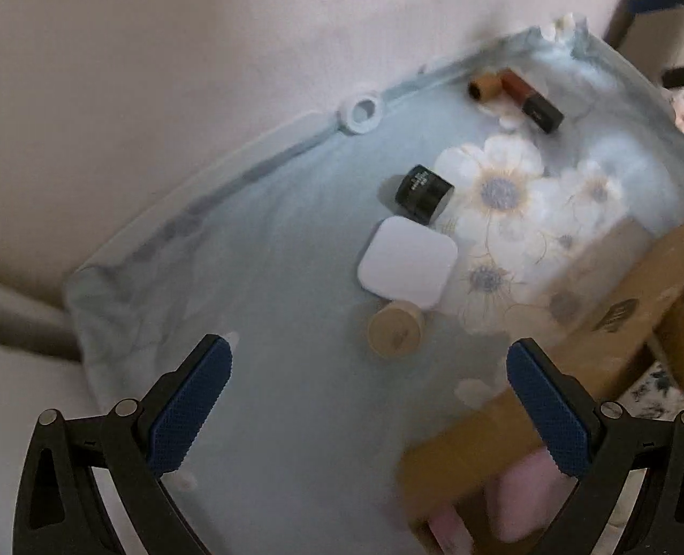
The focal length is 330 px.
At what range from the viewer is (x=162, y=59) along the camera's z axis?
137mm

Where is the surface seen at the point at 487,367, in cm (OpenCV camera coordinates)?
(10.0, 6.5, 20.7)

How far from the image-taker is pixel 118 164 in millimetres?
173

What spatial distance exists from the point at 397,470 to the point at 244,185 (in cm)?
25.5

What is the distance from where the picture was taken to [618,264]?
21.1 centimetres

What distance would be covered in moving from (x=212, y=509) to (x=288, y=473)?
0.259 ft

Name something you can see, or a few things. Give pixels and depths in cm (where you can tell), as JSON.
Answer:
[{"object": "tan round cap", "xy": [395, 330], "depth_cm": 20.3}, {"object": "pale blue flowered tablecloth", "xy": [273, 324], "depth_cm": 23.5}, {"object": "cardboard box", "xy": [637, 303]}, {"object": "white rounded square case", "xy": [408, 263], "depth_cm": 23.5}, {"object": "white ring", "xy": [362, 112]}, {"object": "small tan cylinder", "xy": [483, 86], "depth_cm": 26.2}]

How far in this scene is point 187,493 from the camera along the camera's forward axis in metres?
0.203

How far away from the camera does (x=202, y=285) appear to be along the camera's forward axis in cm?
25.1

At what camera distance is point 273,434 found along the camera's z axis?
0.212m

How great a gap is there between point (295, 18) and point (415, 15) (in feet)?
0.362

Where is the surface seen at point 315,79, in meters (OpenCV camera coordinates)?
(-0.023, -0.148, 0.216)

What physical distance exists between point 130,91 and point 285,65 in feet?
0.352

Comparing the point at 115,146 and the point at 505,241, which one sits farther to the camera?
the point at 505,241

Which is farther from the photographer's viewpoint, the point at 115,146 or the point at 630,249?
the point at 630,249

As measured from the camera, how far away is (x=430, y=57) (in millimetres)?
251

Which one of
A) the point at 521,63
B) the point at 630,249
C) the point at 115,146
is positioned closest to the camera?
the point at 115,146

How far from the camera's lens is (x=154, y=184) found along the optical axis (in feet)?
0.681
